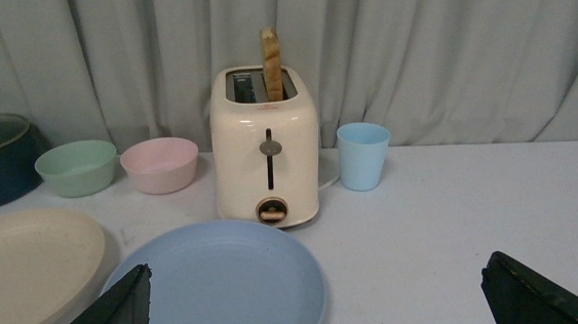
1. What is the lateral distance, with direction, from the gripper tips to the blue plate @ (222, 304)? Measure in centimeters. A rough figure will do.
For the blue plate @ (222, 304): 6 cm to the left.
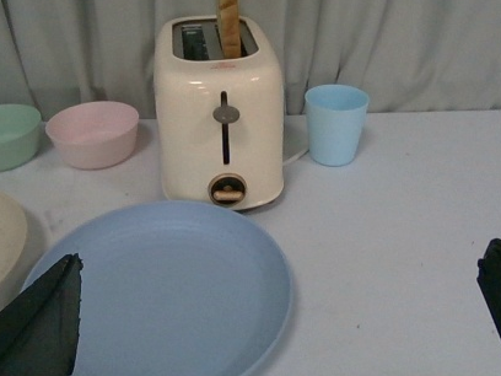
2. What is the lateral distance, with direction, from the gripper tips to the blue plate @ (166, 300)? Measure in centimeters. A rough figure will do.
For the blue plate @ (166, 300): 6 cm to the left.
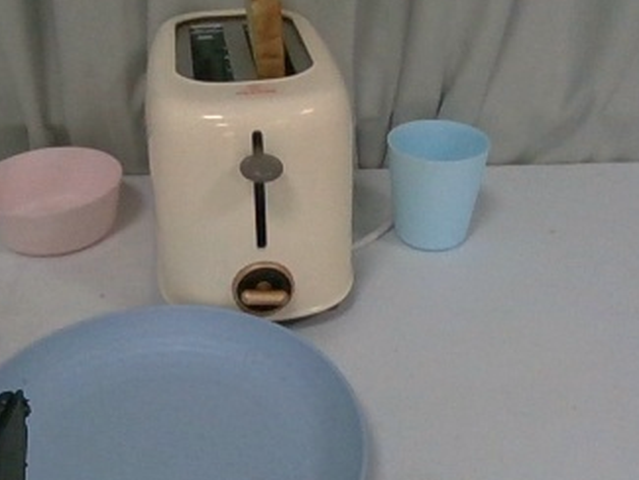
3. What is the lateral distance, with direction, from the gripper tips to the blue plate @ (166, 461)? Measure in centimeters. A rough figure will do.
For the blue plate @ (166, 461): 6 cm to the left.
